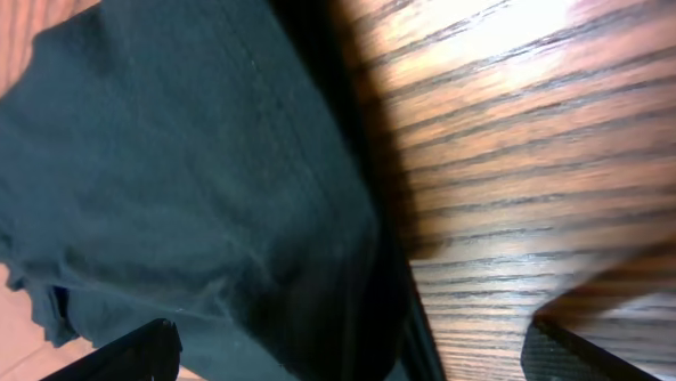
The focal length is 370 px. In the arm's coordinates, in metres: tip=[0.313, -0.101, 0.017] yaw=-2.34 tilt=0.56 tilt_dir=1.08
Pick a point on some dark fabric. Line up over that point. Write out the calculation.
Dark fabric: at (184, 212)
Spot straight below the gripper: (391, 283)
Error right in the image ≈ -0.097 m
Error up in the image ≈ -0.008 m, after correcting for the viewing angle (in raw pixels, the point is above the landing spot)
Image right, in the arm's axes = (cos(yaw), sin(yaw)) = (cos(-2.34), sin(-2.34)) = (-0.696, -0.718)
Image up, in the arm's axes = (-sin(yaw), cos(yaw)) = (0.718, -0.696)
Move = error right * image right + error up * image up = -0.097 * (-0.696, -0.718) + (-0.008) * (0.718, -0.696) = (0.062, 0.075) m
New position = tip + move = (0.313, -0.101) + (0.062, 0.075) = (0.375, -0.026) m
Length of the move = sqrt(0.062^2 + 0.075^2) = 0.097 m
Lined up before moving (within 0.02 m)? 0.097 >= 0.02, so no
